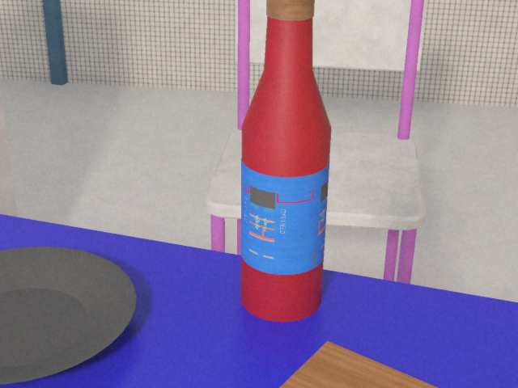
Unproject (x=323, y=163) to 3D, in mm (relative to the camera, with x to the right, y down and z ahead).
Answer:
(43, -20, 534)

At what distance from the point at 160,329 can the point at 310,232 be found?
12.6 centimetres

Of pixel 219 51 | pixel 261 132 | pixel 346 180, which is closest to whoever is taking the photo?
pixel 261 132

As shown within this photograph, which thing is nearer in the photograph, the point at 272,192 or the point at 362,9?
the point at 272,192

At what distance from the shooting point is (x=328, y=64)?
1843 millimetres

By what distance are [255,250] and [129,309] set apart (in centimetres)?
9.6

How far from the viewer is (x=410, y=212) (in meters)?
1.574

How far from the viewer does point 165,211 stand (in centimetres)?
252.6

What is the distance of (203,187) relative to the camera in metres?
2.675

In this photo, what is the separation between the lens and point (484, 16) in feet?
10.600

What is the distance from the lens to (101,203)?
256.8cm

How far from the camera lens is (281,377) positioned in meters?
0.524

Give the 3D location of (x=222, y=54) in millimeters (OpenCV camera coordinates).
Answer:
(-156, -593, 3432)

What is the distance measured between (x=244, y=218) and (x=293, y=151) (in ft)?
0.226

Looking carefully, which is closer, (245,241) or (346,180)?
(245,241)

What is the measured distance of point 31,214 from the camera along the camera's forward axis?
8.186 ft

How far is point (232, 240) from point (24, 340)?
1.827 m
